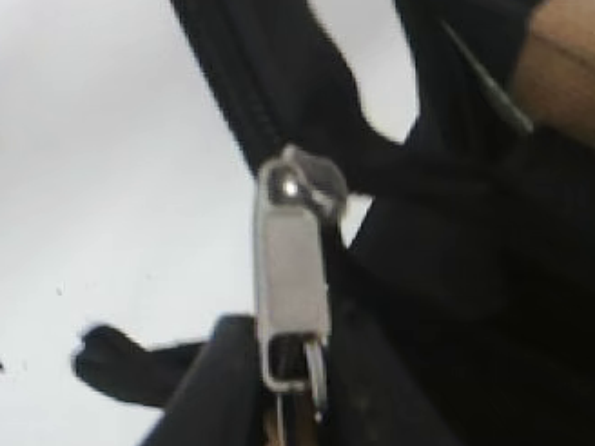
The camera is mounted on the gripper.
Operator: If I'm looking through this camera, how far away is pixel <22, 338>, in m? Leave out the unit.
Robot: 0.396
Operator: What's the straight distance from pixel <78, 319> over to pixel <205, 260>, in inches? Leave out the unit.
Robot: 2.6
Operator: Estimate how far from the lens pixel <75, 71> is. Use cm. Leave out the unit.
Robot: 39.9
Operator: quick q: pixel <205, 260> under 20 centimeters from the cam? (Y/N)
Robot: N
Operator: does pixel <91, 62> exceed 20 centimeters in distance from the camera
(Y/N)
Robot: Y
